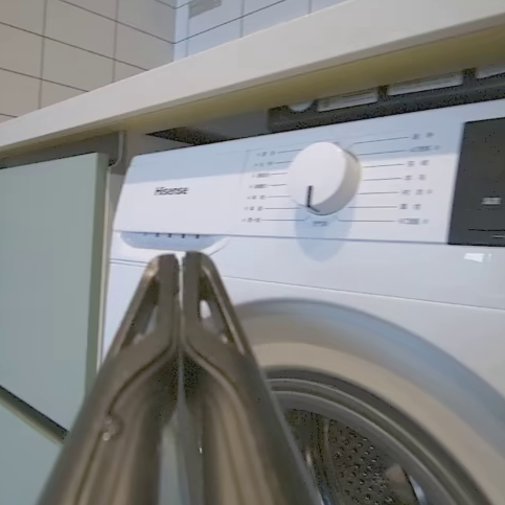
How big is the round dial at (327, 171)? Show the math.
Real size: about 5.4 cm
Opposite edges: (304, 206), (344, 148)
Size in the image = sqrt((344 - 304)^2 + (206 - 148)^2) = 70 px
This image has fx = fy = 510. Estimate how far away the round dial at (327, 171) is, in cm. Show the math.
Distance from the camera = focal length * real size / size in the image = 510 * 5.4 / 70 = 39.3 cm
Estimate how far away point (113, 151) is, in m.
0.71
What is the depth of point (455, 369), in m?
0.31
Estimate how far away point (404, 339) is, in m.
0.34
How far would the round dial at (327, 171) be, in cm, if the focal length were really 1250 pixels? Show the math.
Distance from the camera = focal length * real size / size in the image = 1250 * 5.4 / 70 = 96.4 cm
